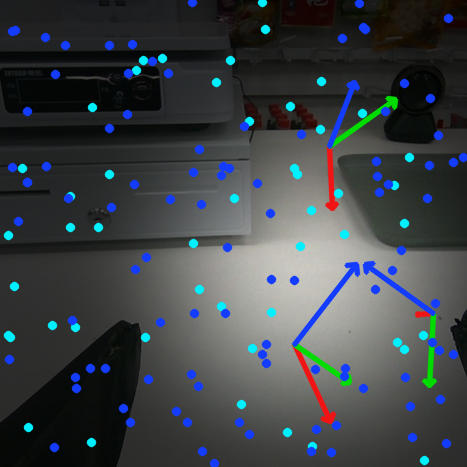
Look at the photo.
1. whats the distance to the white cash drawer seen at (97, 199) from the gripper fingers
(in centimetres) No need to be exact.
Distance is 32 centimetres.
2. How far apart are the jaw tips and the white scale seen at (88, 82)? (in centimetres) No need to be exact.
31 centimetres away.
